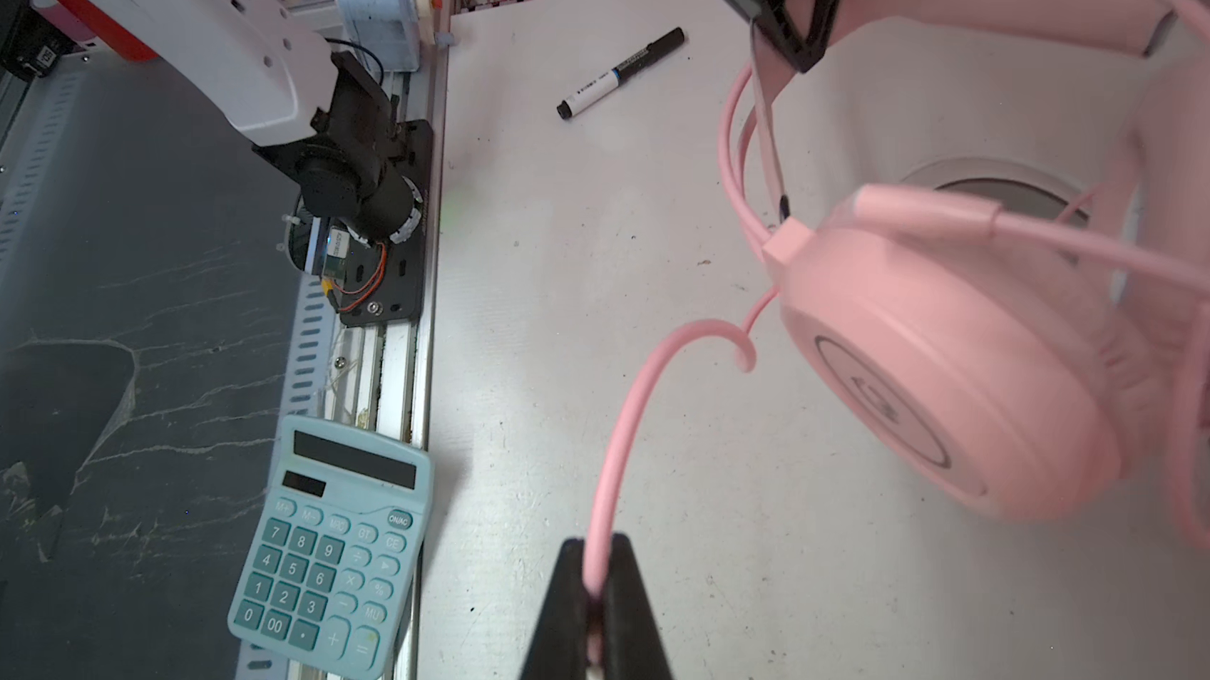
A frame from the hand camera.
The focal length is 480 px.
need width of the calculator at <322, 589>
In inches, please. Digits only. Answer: 4.7
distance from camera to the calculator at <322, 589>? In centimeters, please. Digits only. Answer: 33.0
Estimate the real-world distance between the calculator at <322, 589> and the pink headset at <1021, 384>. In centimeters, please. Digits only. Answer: 39.9
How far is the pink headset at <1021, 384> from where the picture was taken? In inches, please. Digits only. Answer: 4.4
